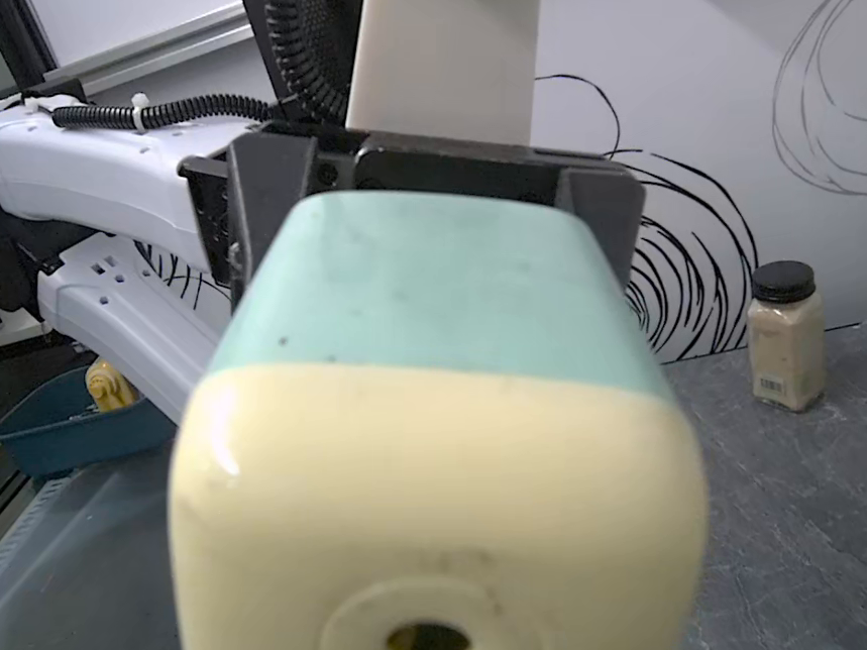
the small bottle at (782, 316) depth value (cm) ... 51.3
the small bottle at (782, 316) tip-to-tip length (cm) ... 11.1
